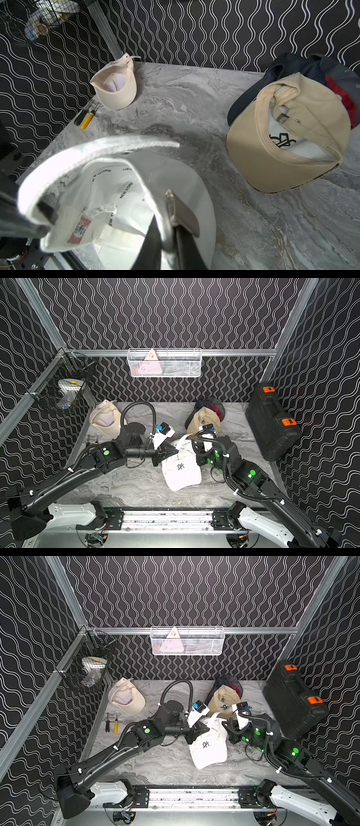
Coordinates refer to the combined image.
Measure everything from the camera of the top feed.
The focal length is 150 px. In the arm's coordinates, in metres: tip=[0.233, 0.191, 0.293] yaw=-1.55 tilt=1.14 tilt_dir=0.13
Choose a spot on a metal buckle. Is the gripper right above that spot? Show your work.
Metal buckle: at (180, 213)
Spot straight below the gripper: (171, 218)
Error right in the picture ≈ 0.009 m
Error up in the picture ≈ -0.002 m
Picture right, in the arm's axes = (cos(yaw), sin(yaw)) = (cos(-1.55), sin(-1.55)) = (0.021, -1.000)
Picture up, in the arm's axes = (-sin(yaw), cos(yaw)) = (1.000, 0.021)
Move = error right × picture right + error up × picture up = 0.009 × (0.021, -1.000) + (-0.002) × (1.000, 0.021) = (-0.002, -0.009) m
Goal = tip + move = (0.233, 0.191) + (-0.002, -0.009) = (0.231, 0.182) m
Length of the move = √((-0.002)² + (-0.009)²) = 0.009 m
Lined up (within 0.02 m)? 0.009 < 0.02, so yes
